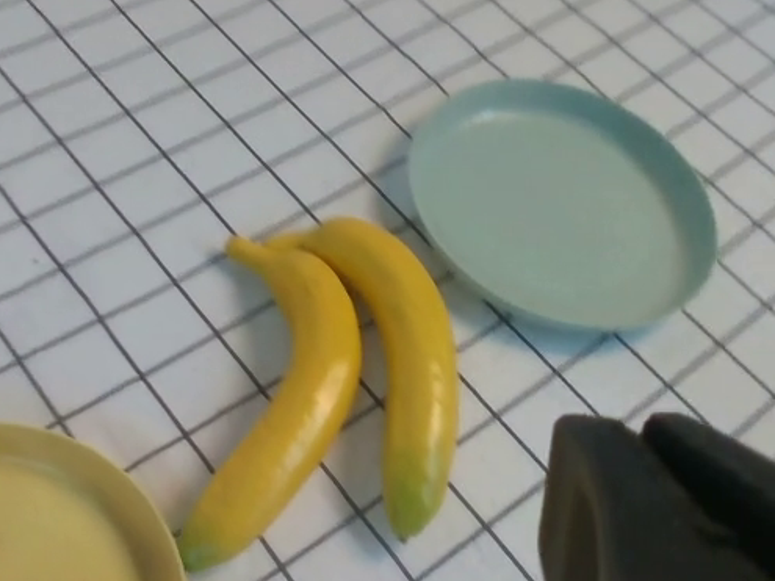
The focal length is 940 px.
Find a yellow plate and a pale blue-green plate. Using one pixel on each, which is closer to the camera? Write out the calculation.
Yellow plate: pixel (43, 539), depth ~ 43.2 cm
Pale blue-green plate: pixel (572, 215), depth ~ 54.8 cm
Depths: 43.2 < 54.8
Answer: yellow plate
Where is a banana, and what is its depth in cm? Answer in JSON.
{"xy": [373, 262], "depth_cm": 47.6}
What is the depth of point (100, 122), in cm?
56.4
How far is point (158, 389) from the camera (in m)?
0.481
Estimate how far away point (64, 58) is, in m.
0.591
